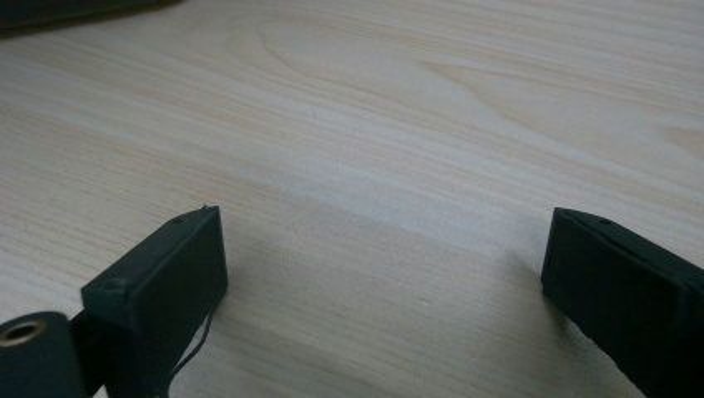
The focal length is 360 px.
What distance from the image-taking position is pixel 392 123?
4.99 inches

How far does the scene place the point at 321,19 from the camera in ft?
0.505

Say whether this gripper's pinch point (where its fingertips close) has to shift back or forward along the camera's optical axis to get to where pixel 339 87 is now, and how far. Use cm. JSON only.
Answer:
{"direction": "forward", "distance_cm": 2.3}

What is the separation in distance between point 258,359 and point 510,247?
76 millimetres

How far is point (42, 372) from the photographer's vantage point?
4.5cm

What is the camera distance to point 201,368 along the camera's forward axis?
90 millimetres

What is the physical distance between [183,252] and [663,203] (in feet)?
0.447

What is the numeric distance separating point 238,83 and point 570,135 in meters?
0.121

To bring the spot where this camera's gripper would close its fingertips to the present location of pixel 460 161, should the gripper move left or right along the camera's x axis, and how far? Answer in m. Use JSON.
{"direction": "right", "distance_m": 0.027}

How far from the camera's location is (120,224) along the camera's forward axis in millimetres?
109

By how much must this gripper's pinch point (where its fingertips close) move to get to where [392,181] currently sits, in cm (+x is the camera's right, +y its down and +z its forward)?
(0.4, -1.2, 0.3)

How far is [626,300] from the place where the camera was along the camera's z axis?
0.065 metres

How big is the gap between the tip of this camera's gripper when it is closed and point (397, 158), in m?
0.022

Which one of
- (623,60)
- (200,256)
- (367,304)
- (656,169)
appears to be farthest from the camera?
(623,60)

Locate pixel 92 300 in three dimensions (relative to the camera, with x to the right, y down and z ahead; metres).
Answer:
(-0.038, 0.015, 0.052)

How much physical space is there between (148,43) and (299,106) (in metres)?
0.073

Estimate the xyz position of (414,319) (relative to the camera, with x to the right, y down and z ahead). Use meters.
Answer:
(0.017, 0.032, 0.095)

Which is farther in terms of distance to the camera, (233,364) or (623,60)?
(623,60)

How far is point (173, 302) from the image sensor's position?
0.206 feet

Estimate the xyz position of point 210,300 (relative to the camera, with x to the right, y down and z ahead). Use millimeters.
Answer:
(-30, 22, 77)

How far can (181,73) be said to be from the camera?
0.139 metres

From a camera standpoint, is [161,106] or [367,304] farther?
[161,106]

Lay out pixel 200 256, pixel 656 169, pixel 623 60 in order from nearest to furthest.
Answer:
pixel 200 256, pixel 656 169, pixel 623 60

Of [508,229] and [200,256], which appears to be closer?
[200,256]

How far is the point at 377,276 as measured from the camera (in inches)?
3.98

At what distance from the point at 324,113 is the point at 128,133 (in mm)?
69

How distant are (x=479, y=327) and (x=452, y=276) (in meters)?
0.015
